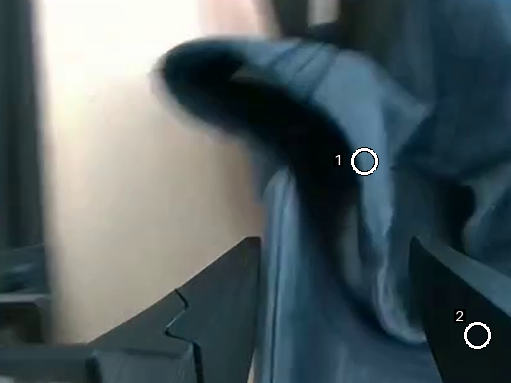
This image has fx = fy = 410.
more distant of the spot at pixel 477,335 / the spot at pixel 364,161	the spot at pixel 364,161
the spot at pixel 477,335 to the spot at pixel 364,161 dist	5.6cm
